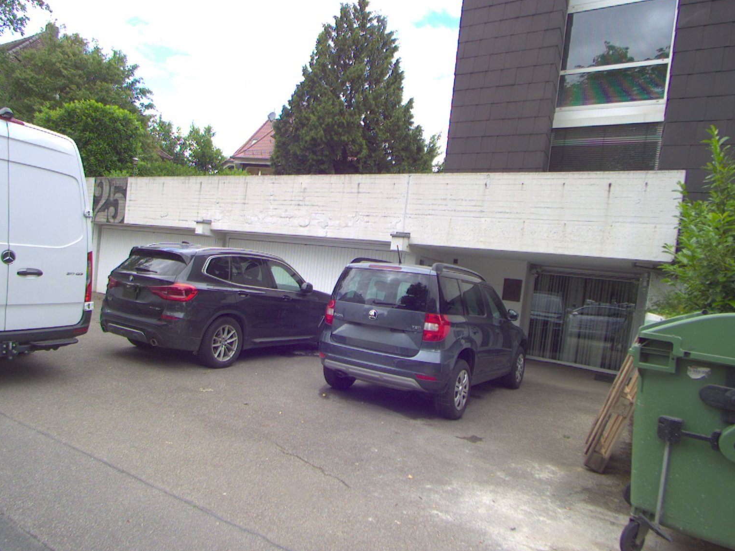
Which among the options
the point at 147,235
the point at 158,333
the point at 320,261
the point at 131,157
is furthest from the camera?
the point at 131,157

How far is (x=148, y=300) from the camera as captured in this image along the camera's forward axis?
5973 mm

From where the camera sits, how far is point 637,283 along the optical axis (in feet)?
33.5

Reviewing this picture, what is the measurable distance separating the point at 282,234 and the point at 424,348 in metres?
6.54

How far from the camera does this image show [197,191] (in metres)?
12.2

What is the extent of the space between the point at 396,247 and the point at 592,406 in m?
4.20

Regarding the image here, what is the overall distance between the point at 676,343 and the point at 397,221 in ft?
23.1

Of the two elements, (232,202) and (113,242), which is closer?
(232,202)

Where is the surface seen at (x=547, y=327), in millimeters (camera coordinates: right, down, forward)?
(4264, 1207, 11689)

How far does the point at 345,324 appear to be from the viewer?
18.3 feet

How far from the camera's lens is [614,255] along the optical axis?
7.86 metres

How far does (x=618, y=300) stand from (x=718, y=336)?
854 cm

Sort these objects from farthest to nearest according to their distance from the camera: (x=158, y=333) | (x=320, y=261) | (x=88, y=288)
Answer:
(x=320, y=261) → (x=158, y=333) → (x=88, y=288)

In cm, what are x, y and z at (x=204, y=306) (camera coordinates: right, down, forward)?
(-214, 39, 613)

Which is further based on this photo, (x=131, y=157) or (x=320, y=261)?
(x=131, y=157)

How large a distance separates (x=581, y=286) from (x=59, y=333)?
387 inches

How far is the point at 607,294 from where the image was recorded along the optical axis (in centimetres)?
1043

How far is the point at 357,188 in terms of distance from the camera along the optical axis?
32.9 feet

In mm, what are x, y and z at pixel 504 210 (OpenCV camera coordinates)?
(2391, -1099, 8651)

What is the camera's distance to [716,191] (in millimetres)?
4397

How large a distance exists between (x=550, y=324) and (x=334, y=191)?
5617 millimetres

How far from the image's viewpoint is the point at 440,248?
9.42 m
